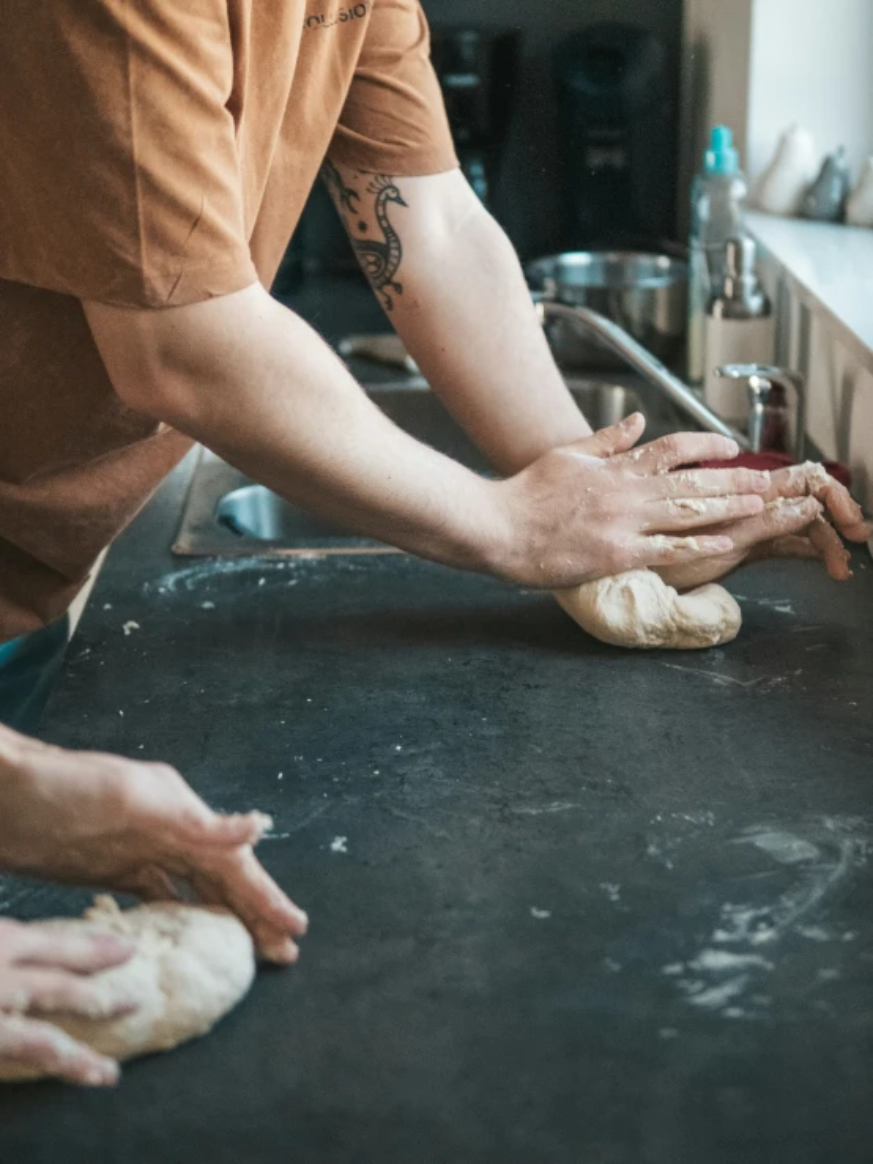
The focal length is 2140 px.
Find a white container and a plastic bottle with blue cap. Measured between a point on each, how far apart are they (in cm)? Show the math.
White container: at (787, 174), depth ≈ 212.3 cm
Plastic bottle with blue cap: at (713, 233), depth ≈ 211.7 cm
Difference across the image ≈ 9.6 cm
Depth difference = 212.3 − 211.7 = 0.6 cm
Distance = √(difference across the image² + depth difference²) = √(9.6² + 0.6²) = 9.6 cm
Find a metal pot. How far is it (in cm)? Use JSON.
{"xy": [616, 300], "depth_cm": 218.1}
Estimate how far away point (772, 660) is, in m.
1.52
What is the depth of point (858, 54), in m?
2.13
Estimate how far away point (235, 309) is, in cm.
136.6
